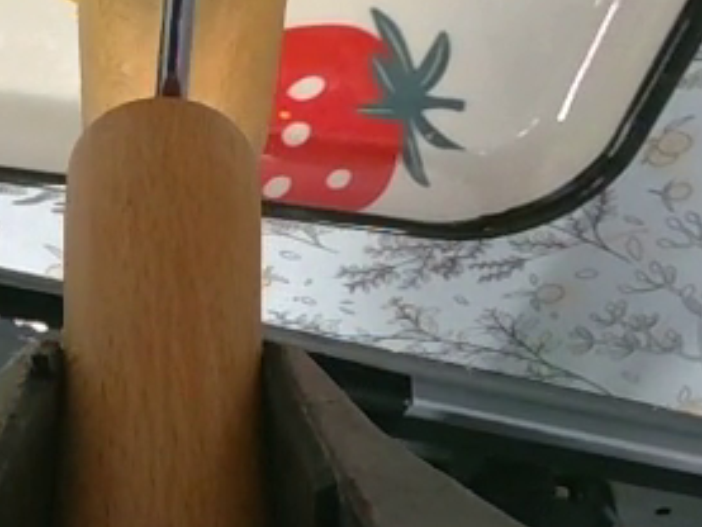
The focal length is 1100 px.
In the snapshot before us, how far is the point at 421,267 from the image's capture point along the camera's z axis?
0.359 meters

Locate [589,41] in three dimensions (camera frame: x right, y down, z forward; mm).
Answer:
(59, -57, 290)

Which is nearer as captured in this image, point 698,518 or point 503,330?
point 503,330

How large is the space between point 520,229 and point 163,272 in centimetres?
21.2

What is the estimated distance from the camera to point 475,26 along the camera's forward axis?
0.936 ft

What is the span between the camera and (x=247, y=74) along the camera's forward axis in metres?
0.196

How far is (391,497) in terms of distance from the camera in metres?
0.093

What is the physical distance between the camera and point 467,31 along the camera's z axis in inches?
11.26

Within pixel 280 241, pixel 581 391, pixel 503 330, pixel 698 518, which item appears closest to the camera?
pixel 280 241

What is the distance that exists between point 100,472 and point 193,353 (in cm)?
1.9

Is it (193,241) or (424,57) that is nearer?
(193,241)

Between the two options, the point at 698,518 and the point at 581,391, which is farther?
the point at 698,518

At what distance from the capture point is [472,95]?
30.2cm

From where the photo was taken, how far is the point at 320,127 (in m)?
0.308

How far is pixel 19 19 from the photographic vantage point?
27.3 cm

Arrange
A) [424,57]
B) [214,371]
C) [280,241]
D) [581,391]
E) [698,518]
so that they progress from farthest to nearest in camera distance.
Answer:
[698,518] > [581,391] > [280,241] > [424,57] > [214,371]

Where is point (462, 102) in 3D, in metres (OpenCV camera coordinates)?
(0.029, -0.044, 0.304)

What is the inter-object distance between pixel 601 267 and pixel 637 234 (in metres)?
0.017

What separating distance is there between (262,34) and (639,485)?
1.016 feet

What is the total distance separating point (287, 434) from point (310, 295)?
0.254 metres

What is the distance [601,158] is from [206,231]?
0.196 meters

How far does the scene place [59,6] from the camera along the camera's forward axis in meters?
0.271

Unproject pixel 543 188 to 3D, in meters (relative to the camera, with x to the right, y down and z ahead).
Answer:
(0.053, -0.022, 0.323)
